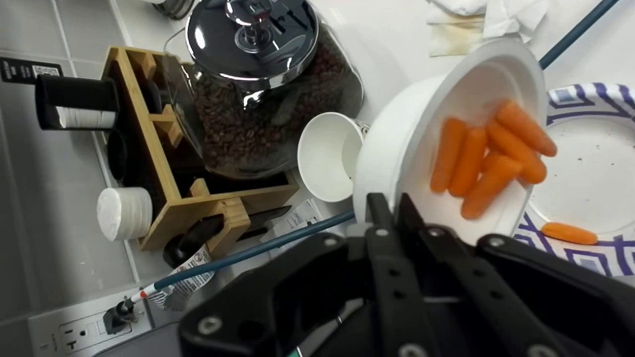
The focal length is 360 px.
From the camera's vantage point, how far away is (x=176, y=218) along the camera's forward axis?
0.432 m

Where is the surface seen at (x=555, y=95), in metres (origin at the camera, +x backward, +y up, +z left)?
(-0.289, 0.067, -0.186)

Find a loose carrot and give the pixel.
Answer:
(569, 233)

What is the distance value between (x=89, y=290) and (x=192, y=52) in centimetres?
30.5

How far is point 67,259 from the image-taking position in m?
0.431

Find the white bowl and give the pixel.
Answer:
(421, 148)

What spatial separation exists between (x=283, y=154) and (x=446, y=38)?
21.5 centimetres

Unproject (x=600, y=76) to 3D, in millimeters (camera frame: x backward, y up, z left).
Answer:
(-297, 85, -228)

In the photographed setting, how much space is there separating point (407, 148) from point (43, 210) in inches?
18.73

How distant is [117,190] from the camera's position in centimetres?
41.6

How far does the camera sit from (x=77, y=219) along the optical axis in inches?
18.18

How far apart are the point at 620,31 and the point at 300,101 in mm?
273

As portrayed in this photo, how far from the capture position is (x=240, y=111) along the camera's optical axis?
1.259 ft

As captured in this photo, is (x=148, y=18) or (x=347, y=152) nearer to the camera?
(x=347, y=152)

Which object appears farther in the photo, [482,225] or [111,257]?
[111,257]

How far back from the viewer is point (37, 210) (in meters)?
0.441

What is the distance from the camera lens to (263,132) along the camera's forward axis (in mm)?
407

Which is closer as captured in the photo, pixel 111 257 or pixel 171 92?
pixel 171 92

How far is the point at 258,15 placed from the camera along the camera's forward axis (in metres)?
0.351

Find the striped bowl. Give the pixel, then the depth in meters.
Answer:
[595, 174], 0.301 meters
